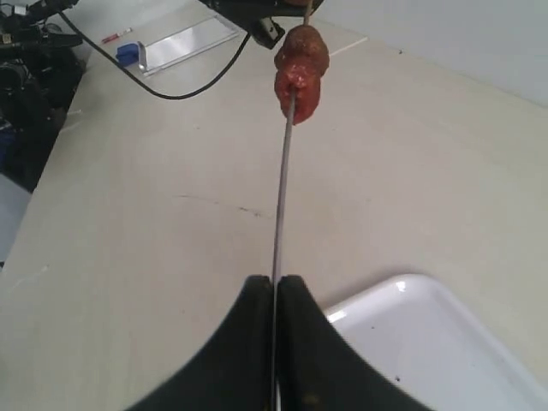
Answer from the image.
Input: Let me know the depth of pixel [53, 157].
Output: It's roughly 86.0 centimeters from the lens.
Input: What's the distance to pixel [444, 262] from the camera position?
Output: I'd estimate 35.0 centimeters.
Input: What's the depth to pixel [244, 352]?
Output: The camera is 7.8 centimeters from pixel [244, 352].
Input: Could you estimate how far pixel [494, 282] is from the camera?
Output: I'd say 32.1 centimeters.
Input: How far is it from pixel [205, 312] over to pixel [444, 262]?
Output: 21.4 centimeters
